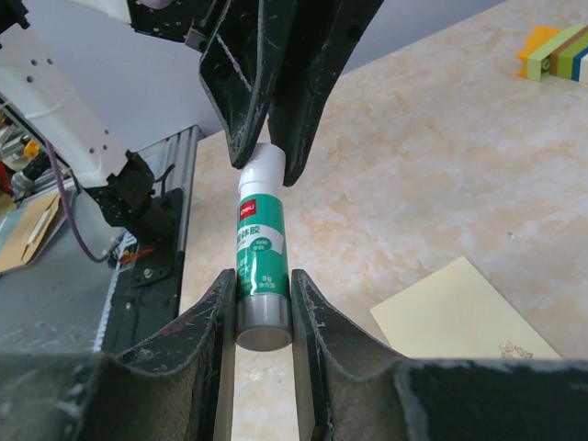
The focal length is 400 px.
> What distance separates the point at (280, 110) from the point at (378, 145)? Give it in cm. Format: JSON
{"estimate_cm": 39.6}
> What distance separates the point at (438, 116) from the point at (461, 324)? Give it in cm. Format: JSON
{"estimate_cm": 31.7}
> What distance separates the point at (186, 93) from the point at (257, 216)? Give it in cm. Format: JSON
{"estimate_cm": 73.2}
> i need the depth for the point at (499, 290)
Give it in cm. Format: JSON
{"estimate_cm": 37.4}
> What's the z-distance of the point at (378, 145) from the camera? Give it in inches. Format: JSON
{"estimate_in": 22.7}
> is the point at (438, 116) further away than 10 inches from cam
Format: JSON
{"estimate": true}
